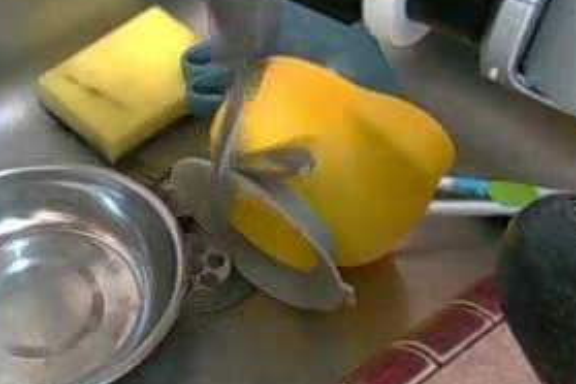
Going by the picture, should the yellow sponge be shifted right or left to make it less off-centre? Right
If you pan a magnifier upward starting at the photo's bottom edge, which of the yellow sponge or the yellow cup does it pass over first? The yellow cup
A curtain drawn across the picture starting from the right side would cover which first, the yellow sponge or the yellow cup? The yellow cup
